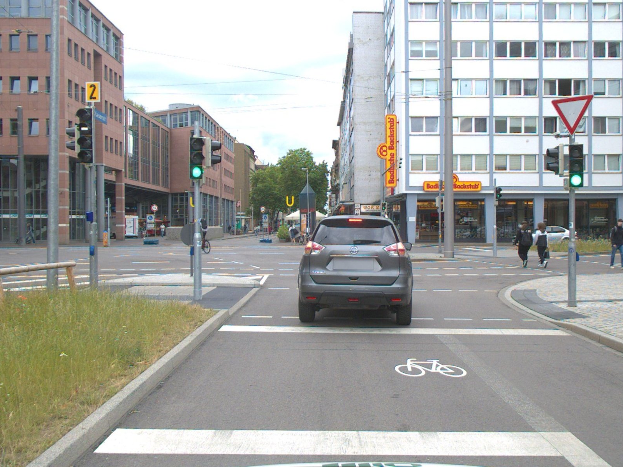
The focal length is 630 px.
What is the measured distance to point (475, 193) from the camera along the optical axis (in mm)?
49000

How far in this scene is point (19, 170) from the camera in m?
48.9

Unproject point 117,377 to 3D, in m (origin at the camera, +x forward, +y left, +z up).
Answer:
(6.04, 1.83, -1.30)

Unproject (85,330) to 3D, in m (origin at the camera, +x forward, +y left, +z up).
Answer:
(6.47, 2.28, -0.93)

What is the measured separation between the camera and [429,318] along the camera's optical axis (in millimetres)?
10695

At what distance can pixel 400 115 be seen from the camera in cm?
4988

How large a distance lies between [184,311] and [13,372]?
4.20m

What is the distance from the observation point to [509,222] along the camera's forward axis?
177 ft

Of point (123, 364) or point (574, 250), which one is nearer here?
point (123, 364)

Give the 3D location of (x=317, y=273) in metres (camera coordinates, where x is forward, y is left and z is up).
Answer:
(9.21, -0.09, -0.56)

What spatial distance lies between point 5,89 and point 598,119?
46.8 metres

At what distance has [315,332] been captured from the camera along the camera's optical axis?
29.9ft

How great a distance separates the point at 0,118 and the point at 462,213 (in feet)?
132

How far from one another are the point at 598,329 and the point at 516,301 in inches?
172

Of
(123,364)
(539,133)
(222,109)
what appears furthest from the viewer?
(539,133)

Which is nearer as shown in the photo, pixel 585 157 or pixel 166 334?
pixel 166 334

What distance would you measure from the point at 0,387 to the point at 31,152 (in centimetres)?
5025

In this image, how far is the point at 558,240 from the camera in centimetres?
3555

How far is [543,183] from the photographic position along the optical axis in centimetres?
4848

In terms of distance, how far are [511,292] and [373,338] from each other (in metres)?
7.45

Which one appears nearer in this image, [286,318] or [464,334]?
[464,334]

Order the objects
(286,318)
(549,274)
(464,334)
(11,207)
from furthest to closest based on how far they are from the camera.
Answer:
(11,207) → (549,274) → (286,318) → (464,334)

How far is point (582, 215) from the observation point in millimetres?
55015
